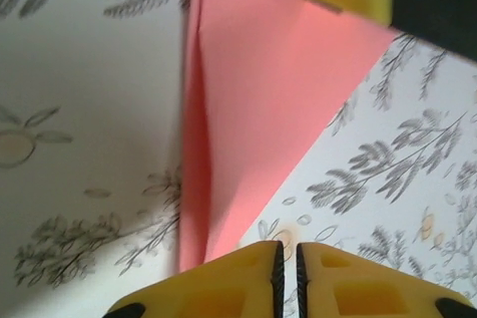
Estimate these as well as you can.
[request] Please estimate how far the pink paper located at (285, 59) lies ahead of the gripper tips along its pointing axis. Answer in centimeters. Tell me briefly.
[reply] 4.8 cm more.
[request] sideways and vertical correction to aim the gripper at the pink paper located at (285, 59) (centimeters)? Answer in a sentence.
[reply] Adjust 0.1 cm to the left and 3.4 cm up.
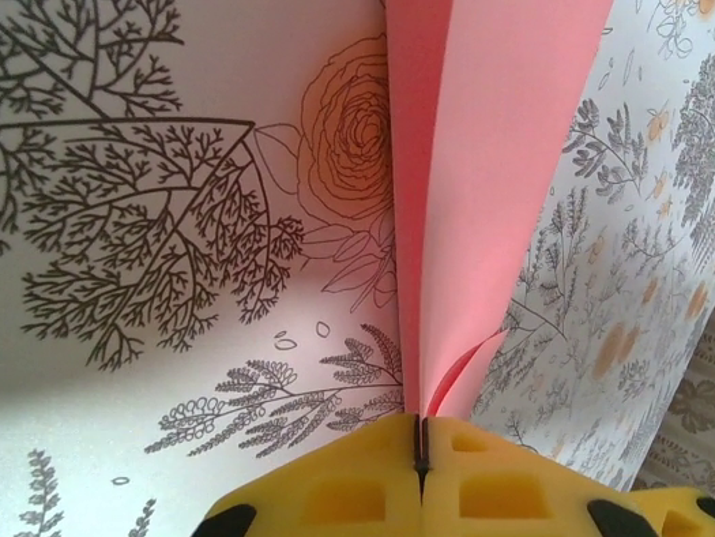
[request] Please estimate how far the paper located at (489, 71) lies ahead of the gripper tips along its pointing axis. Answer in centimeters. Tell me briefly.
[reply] 6.0 cm more.
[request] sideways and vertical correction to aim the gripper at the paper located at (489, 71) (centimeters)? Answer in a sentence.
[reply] Adjust 1.6 cm to the right and 5.5 cm up.
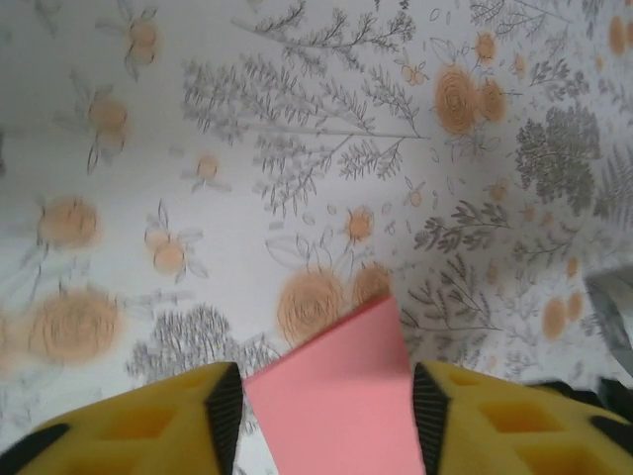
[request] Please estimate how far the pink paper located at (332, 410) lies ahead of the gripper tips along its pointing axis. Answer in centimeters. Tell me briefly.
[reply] 8.2 cm more.
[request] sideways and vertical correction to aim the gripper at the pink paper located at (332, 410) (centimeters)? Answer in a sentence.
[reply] Adjust 0.5 cm to the right and 10.8 cm down.
